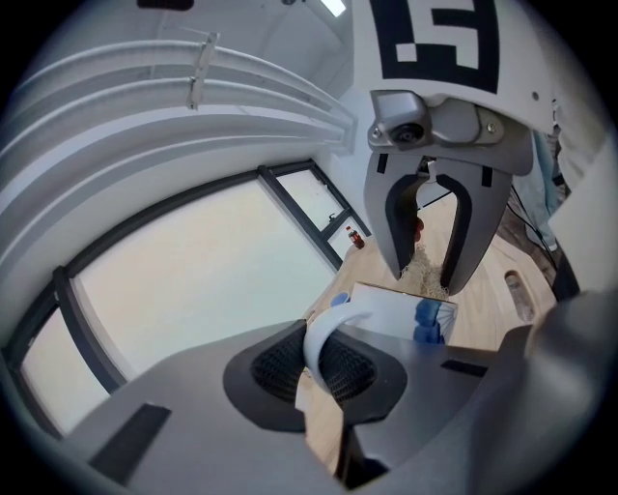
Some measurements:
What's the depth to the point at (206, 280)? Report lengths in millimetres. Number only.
740

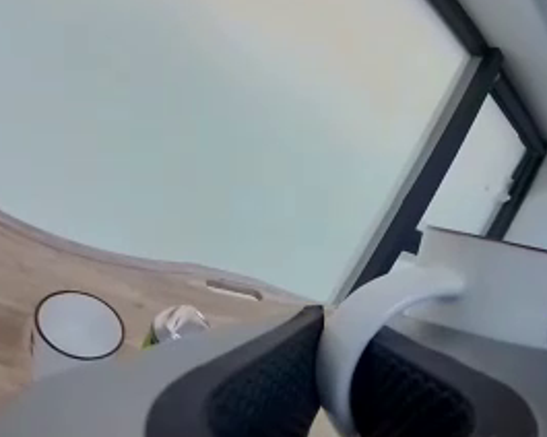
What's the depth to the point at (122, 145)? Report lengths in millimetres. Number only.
767

